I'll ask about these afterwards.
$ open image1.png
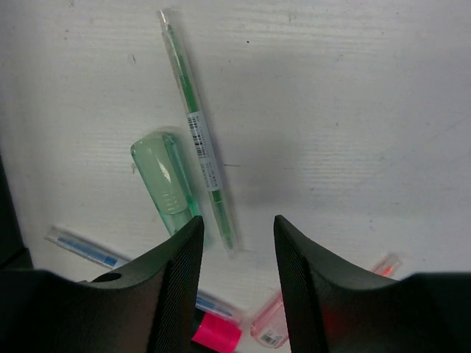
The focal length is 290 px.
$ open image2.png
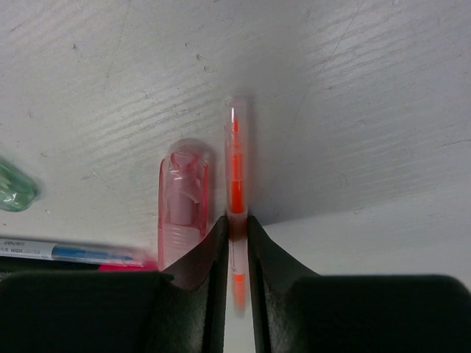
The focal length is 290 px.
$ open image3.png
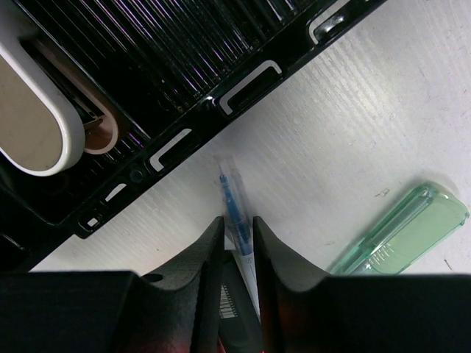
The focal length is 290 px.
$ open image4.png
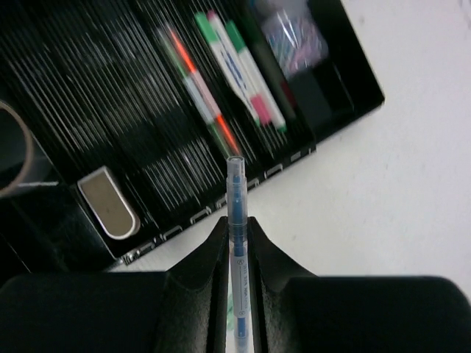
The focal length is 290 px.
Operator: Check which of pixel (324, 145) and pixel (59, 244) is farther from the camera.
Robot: pixel (324, 145)
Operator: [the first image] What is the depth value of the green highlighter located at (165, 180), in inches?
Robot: 7.0 inches
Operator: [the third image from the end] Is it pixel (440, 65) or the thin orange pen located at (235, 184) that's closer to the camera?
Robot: pixel (440, 65)
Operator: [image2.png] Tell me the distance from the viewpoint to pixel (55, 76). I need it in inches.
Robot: 4.3 inches
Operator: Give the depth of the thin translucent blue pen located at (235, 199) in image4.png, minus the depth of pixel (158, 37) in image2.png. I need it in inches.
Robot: 1.5 inches
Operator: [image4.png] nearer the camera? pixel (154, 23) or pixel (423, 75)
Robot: pixel (154, 23)
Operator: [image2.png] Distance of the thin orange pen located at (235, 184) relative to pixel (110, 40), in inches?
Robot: 2.8 inches
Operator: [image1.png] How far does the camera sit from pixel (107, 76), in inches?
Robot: 6.5 inches
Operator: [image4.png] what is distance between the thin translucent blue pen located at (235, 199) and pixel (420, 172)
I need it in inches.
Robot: 12.9 inches
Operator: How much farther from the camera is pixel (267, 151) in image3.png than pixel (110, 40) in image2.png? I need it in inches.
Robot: 1.3 inches
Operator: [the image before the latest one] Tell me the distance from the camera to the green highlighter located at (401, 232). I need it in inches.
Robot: 5.4 inches
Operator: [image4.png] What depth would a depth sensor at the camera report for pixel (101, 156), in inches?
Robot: 10.8 inches
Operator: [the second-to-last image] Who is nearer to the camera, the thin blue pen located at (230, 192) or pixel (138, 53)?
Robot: pixel (138, 53)
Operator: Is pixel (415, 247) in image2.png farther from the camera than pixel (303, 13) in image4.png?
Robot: no
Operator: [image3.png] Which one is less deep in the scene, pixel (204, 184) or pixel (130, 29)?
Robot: pixel (130, 29)
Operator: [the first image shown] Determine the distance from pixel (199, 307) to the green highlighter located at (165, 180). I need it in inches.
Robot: 4.0 inches
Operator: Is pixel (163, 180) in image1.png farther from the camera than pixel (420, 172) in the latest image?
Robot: no
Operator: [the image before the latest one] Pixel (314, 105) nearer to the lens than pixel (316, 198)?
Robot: yes
